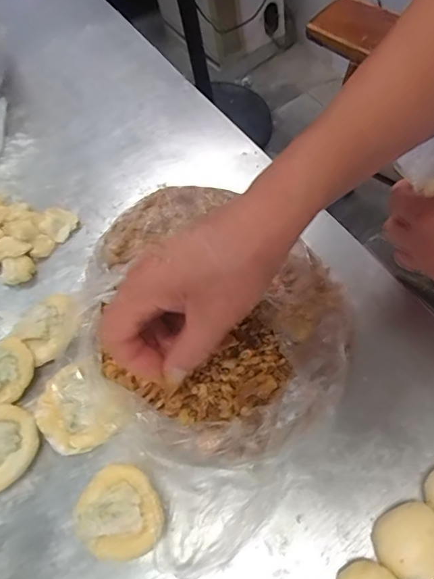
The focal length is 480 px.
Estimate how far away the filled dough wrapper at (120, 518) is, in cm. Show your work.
Opposite edges: (119, 464), (119, 561)
Actual span ≈ 6.6 cm
Span in pixels = 561 - 464 = 97 px
Distance from the camera = focal length · actual span / span in pixels = 480 · 6.6 / 97 = 32.7 cm
